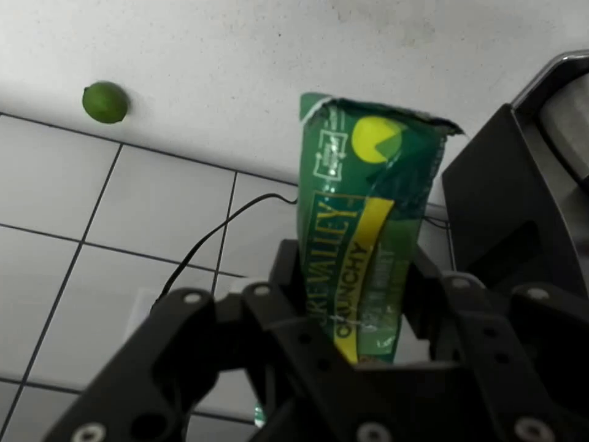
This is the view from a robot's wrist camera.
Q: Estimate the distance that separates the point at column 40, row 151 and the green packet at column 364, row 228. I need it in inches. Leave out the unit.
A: 28.3
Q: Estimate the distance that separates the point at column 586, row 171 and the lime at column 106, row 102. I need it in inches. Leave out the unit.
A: 24.8
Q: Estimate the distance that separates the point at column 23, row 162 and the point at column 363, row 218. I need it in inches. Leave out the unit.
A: 28.0
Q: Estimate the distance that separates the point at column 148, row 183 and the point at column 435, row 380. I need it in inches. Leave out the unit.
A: 27.4
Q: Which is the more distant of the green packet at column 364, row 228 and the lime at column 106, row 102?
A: lime
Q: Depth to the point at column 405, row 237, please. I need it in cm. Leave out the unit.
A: 13.9
